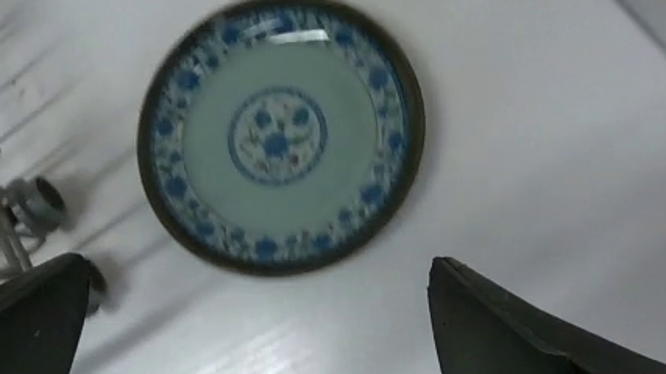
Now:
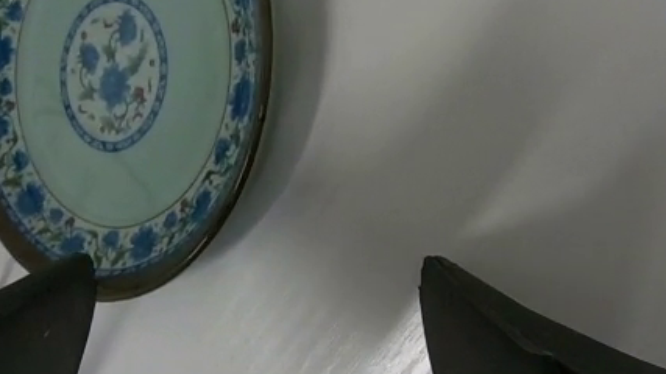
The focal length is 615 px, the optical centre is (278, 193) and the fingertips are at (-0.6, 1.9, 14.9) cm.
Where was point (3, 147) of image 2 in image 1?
[164, 142]
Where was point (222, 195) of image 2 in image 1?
[344, 242]
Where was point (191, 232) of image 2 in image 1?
[312, 254]
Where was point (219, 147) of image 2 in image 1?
[343, 213]
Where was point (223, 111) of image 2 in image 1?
[353, 195]
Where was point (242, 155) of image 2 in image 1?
[366, 225]
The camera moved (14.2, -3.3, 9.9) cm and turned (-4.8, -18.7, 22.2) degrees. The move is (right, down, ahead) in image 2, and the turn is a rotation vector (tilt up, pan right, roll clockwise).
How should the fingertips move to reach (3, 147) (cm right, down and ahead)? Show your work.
In image 1: (164, 142)
Lens distortion: small
Without the rotation = (164, 142) rotated by (4.8, 18.7, -22.2) degrees = (341, 100)
Shift in x = 341 - 3 = 338 px
Pixels from centre = 341 - 278 = 63 px
Depth = (focal length * move right - pixels from centre * move ahead) / shift = (615 * 14.2 - 63 * 9.9) / 338 = (8733 - 623.7) / 338 = 8109.3 / 338 = 24.0 cm
Right of the camera = (x - centre x) * depth / focal length = (3 - 278) * 24.0 / 615 = -10.7 cm
Down from the camera = (y - centre y) * depth / focal length = (147 - 193) * 24.0 / 615 = -1.8 cm
From the fingertips = (right, down, depth) - fingertips = (-10.7, -1.8, 24.0) - (-0.6, 1.9, 14.9) = (-10.1, -3.7, 9.1) cm
Is that point where the fingertips would close? no
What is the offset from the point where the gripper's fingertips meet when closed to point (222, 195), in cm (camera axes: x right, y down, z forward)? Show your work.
In image 1: (344, 242)
Lens distortion: small
Without the rotation = (344, 242) rotated by (4.8, 18.7, -22.2) degrees = (562, 121)
Shift in x = 562 - 222 = 340 px
Pixels from centre = 562 - 278 = 284 px
Depth = (focal length * move right - pixels from centre * move ahead) / shift = (615 * 14.2 - 284 * 9.9) / 340 = (8733 - 2811.6) / 340 = 5921.4 / 340 = 17.4 cm
Right of the camera = (x - centre x) * depth / focal length = (222 - 278) * 17.4 / 615 = -1.6 cm
Down from the camera = (y - centre y) * depth / focal length = (195 - 193) * 17.4 / 615 = 0.1 cm
From the fingertips = (right, down, depth) - fingertips = (-1.6, 0.1, 17.4) - (-0.6, 1.9, 14.9) = (-1.0, -1.8, 2.5) cm
Is that point where the fingertips would close? no
